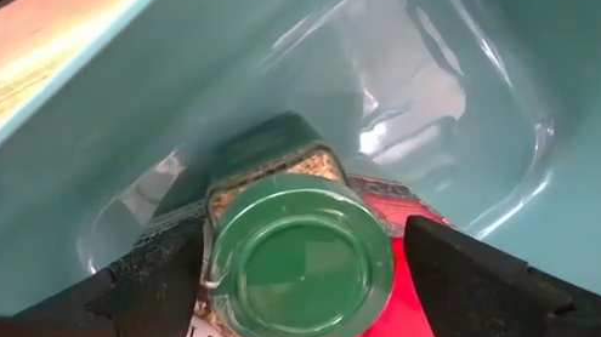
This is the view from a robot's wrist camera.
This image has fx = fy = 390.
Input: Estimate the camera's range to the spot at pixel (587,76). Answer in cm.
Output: I'd say 17.9 cm.
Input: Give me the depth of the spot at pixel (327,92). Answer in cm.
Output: 19.2 cm from the camera.
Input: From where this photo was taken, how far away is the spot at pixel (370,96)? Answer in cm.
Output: Somewhere near 19.5 cm.
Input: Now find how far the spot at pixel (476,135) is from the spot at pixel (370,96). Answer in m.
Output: About 0.059 m apart.
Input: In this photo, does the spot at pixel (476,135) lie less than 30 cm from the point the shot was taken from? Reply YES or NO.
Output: YES.
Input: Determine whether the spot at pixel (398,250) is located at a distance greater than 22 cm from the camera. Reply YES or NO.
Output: NO.
